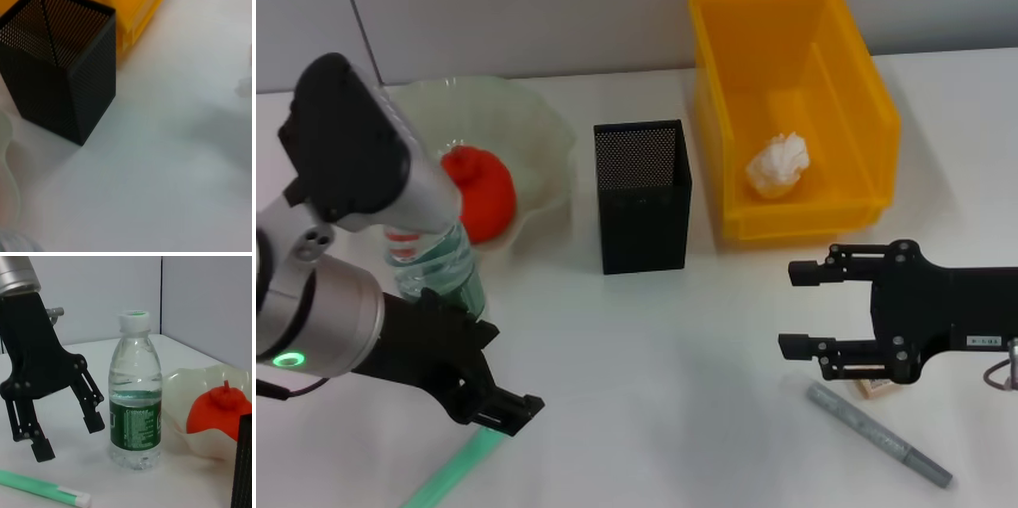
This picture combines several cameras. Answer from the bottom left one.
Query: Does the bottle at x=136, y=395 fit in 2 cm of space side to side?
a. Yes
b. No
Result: b
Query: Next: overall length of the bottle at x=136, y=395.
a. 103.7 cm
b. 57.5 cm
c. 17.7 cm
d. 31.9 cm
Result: c
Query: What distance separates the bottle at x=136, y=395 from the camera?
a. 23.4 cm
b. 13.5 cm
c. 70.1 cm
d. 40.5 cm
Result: d
